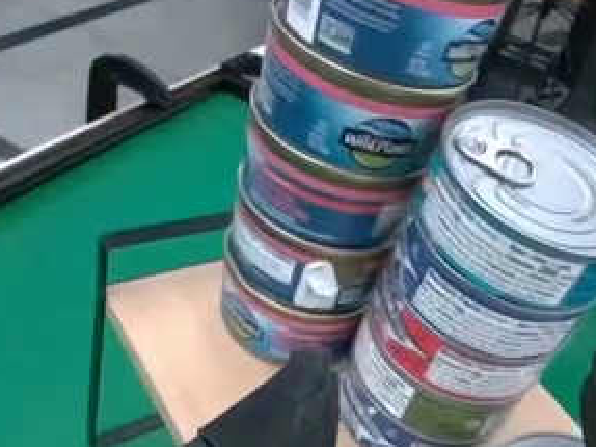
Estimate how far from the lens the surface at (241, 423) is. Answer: 7.8 cm
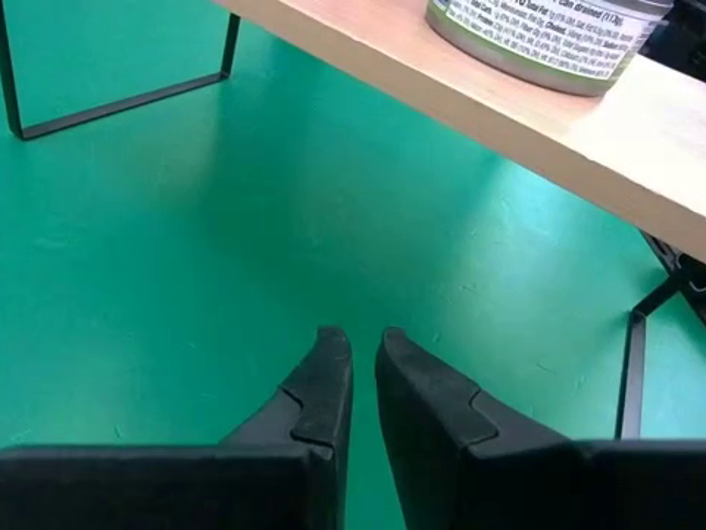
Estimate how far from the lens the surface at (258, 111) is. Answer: 40.3 cm
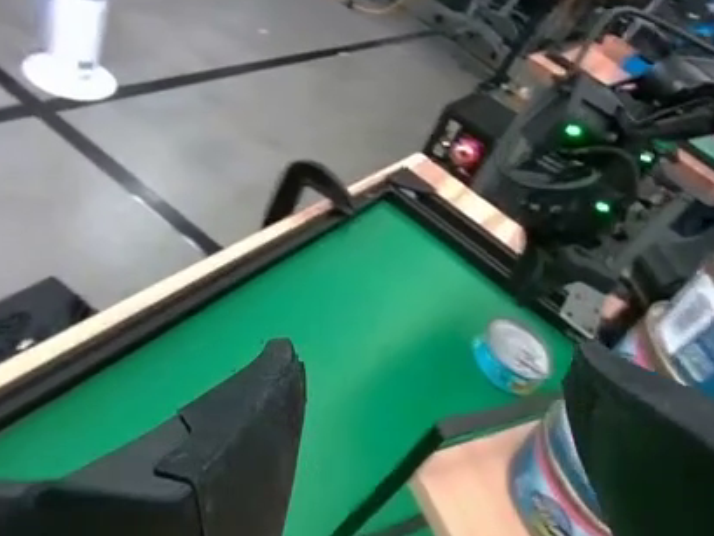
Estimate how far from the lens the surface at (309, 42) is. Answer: 336.1 cm
